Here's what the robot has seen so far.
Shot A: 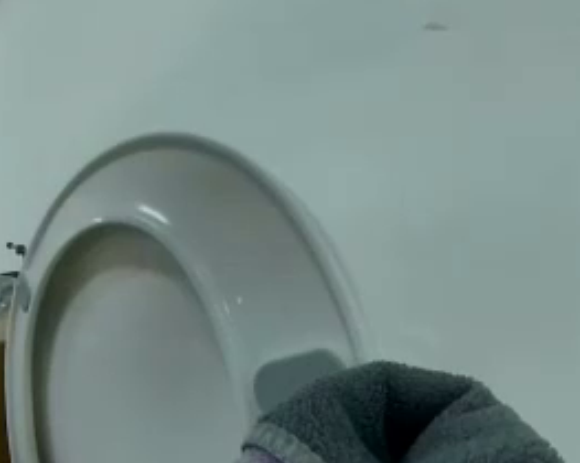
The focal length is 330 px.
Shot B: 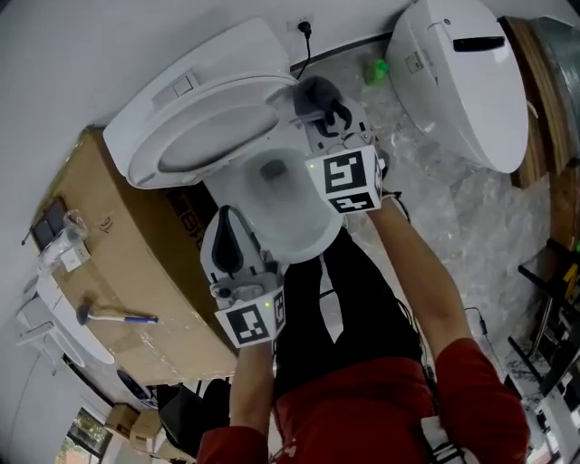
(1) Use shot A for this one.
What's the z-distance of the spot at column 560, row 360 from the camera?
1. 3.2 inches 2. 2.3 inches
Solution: 1. 3.2 inches
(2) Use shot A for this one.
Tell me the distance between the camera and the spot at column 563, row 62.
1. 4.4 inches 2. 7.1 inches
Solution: 1. 4.4 inches
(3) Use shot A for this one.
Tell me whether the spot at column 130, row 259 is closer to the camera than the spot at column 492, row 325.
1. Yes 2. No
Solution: 2. No
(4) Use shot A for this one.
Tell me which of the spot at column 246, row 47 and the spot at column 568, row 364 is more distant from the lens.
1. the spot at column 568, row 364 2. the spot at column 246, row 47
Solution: 2. the spot at column 246, row 47
